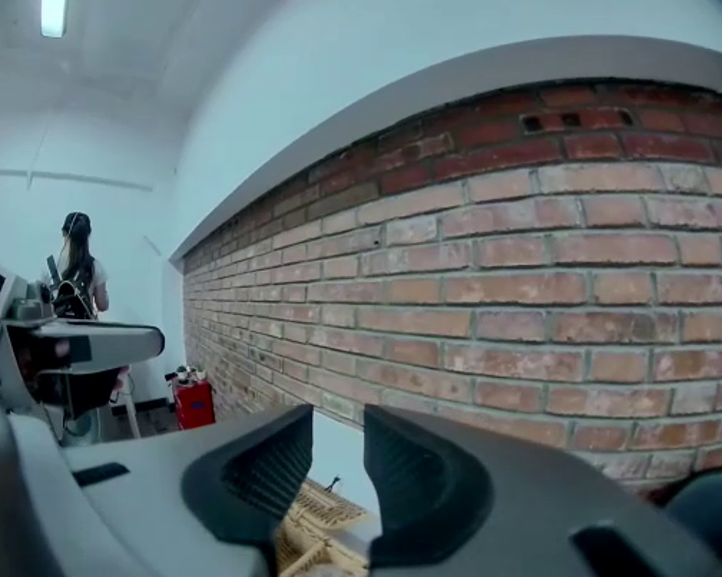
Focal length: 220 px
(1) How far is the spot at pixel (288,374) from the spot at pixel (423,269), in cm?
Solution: 49.5 centimetres or so.
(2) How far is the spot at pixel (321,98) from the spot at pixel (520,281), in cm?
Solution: 51.4 centimetres or so.
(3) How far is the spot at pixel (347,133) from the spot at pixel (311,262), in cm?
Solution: 32.5 centimetres or so.
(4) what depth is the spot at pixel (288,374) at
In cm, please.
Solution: 60.9 centimetres from the camera.
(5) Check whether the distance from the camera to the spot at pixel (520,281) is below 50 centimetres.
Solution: yep
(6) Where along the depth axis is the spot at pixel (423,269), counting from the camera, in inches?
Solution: Looks like 15.8 inches.
